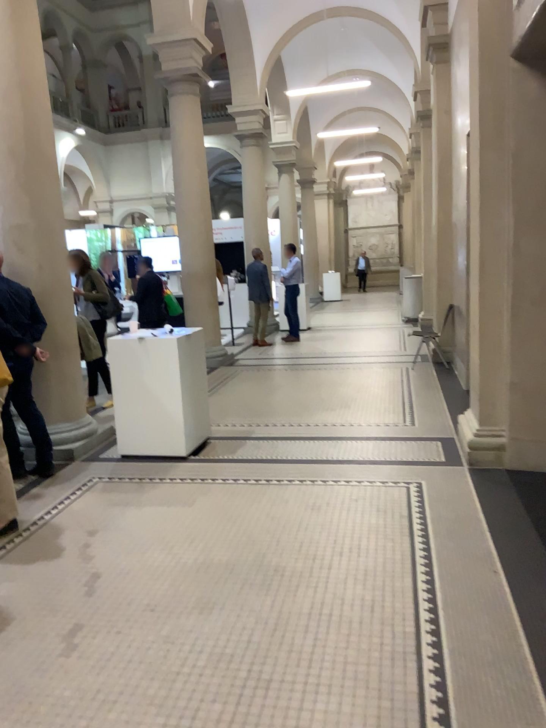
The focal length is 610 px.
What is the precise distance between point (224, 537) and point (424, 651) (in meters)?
1.39

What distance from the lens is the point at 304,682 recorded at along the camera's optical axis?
7.26 ft

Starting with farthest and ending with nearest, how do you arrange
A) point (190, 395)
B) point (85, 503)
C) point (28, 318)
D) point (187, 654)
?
point (190, 395) > point (28, 318) > point (85, 503) > point (187, 654)

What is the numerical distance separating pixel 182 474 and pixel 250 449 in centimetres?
66

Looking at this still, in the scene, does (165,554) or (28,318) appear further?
(28,318)

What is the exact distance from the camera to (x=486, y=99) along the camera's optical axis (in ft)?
13.0

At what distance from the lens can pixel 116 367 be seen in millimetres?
4891

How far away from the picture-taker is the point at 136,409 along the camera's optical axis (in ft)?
16.0

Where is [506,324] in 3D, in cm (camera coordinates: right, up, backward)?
(157, 25, -410)

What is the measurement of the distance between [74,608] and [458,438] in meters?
3.14

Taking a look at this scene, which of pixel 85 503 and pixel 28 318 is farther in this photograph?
pixel 28 318

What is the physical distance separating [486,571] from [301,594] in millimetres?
892

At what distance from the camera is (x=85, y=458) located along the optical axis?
16.4 ft

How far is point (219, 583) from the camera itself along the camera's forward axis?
2.94 m

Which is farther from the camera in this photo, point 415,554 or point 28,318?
point 28,318

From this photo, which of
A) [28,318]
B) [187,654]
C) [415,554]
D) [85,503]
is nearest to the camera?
[187,654]

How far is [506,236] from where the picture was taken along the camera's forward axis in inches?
158

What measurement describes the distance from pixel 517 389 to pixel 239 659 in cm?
269

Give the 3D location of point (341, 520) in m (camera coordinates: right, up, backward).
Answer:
(0.39, -0.93, -3.56)

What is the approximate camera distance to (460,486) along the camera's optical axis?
155 inches

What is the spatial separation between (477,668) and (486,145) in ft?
10.4

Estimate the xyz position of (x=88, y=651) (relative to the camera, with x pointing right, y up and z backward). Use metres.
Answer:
(-0.76, -1.18, -2.47)

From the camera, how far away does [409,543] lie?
10.6ft
